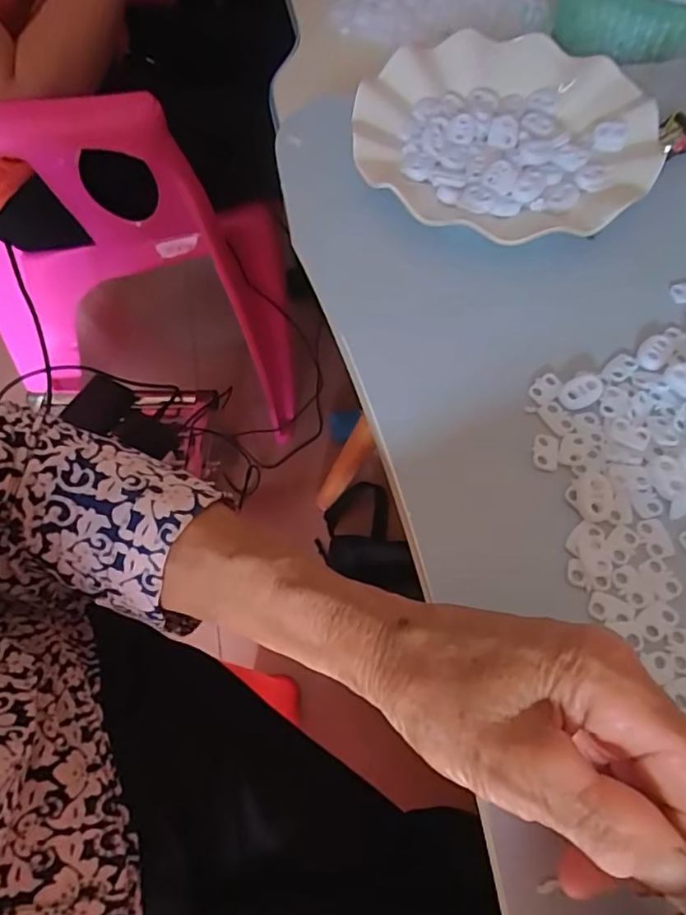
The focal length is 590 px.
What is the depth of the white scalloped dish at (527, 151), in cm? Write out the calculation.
Edges: (353, 153), (665, 153)
Physical size ~ 19.3 cm
Apparent size = 665 - 353 = 312 px
Distance = focal length * physical size / apparent size = 590 * 19.3 / 312 = 36.5 cm
